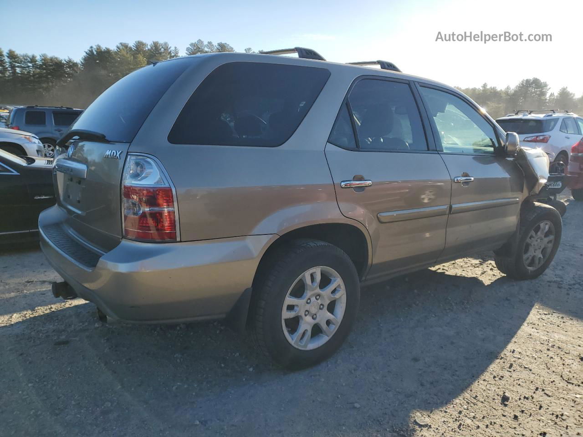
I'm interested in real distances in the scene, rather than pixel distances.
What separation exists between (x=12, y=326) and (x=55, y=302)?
44 cm

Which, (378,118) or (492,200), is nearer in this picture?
(378,118)

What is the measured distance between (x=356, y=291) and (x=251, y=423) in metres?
1.04

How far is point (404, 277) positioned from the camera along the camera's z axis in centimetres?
431

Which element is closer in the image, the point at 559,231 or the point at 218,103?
the point at 218,103

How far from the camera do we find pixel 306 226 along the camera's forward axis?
2.49 metres

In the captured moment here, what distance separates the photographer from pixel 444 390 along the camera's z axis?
2461mm

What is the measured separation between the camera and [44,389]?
7.68ft

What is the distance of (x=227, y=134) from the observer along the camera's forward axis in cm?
221

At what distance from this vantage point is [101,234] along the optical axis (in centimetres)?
222

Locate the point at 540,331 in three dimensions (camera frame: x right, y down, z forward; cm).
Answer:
(192, 87, 324)

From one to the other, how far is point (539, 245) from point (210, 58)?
3743mm

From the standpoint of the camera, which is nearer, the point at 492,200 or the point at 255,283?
the point at 255,283

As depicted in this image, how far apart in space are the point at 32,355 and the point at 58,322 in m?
0.46

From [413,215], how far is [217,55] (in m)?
1.68

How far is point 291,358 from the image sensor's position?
97.7 inches

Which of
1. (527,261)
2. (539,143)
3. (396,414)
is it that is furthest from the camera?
(539,143)

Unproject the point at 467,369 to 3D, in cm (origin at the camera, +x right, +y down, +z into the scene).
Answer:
(113, 97, 268)

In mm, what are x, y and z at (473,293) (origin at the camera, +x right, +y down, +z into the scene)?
(1711, 710, 3957)

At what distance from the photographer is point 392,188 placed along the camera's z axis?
110 inches

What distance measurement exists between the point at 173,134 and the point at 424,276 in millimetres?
3205

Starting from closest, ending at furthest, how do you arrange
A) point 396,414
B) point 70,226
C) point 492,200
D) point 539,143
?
point 396,414 < point 70,226 < point 492,200 < point 539,143

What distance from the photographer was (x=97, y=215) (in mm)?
2221
